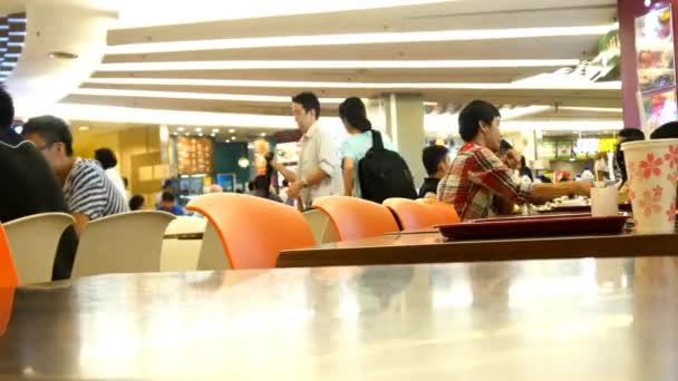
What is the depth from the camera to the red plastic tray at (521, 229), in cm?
107.9
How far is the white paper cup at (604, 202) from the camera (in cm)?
139.7
